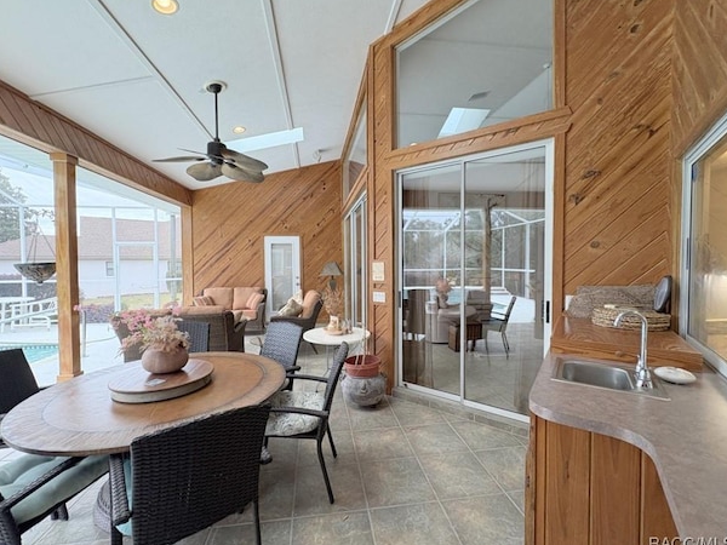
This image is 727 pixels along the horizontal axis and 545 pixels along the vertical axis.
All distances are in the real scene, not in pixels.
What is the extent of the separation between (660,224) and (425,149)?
6.16 ft

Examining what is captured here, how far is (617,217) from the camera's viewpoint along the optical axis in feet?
7.66

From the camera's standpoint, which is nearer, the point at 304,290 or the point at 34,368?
the point at 34,368

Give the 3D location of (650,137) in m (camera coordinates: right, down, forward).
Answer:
(1.92, -0.91, 2.24)

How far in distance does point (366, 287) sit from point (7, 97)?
3.97m

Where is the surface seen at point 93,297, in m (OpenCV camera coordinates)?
(-6.34, 0.58, 7.78)

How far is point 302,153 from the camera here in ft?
21.8

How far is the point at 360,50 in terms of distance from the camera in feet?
11.4

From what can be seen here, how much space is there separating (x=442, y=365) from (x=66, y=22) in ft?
13.9

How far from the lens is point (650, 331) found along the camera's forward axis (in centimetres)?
205

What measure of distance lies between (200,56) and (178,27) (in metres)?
0.38

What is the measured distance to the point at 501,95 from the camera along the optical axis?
9.41ft

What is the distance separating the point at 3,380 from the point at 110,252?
7.54 meters

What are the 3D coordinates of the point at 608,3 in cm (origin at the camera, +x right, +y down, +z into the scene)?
(171, -188, 231)

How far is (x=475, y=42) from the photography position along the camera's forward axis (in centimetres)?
299

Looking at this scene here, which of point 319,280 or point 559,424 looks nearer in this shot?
point 559,424

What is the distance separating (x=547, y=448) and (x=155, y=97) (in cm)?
456

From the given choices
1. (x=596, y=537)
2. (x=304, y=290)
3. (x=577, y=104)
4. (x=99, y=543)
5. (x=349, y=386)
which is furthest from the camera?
(x=304, y=290)

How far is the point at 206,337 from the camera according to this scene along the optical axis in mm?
2926

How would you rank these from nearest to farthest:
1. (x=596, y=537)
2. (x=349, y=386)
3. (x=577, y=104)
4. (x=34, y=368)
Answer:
(x=596, y=537) < (x=577, y=104) < (x=349, y=386) < (x=34, y=368)

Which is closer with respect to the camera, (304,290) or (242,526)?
(242,526)

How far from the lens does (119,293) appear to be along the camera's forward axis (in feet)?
25.3

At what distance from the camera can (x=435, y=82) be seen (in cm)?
332
